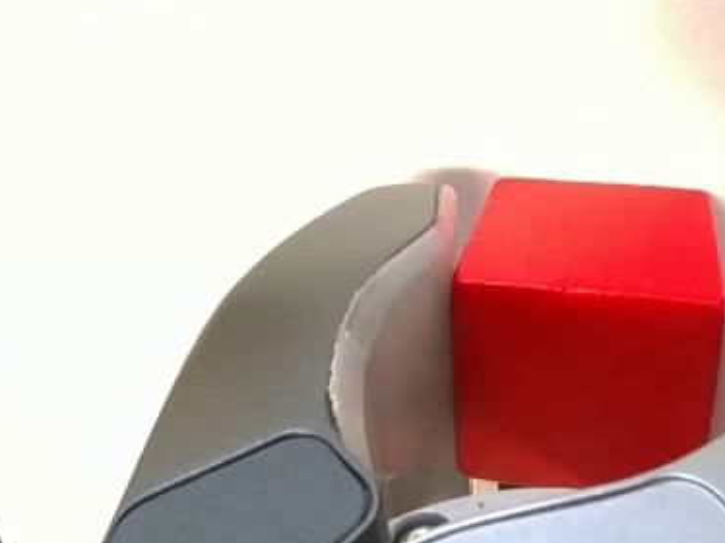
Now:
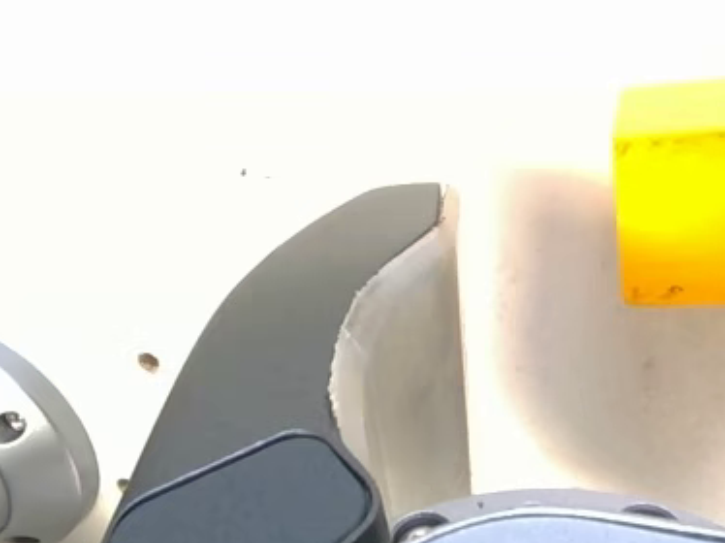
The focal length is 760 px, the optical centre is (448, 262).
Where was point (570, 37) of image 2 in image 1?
out of view
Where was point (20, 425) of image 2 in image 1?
out of view
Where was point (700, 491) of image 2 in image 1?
hidden
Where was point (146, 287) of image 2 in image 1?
out of view
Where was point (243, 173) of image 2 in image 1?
out of view
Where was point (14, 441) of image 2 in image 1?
out of view
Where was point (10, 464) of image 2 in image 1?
out of view
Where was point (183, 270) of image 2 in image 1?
out of view
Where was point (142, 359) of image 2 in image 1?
out of view
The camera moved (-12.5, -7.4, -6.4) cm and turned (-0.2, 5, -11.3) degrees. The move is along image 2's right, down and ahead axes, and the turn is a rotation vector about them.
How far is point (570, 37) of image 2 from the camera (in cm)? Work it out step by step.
Same point in image 1: out of view, so can't triangulate
Depth by eye ≈ 18.2 cm
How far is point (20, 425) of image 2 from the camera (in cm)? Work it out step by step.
Same point in image 1: out of view, so can't triangulate
Depth by eye ≈ 27.9 cm
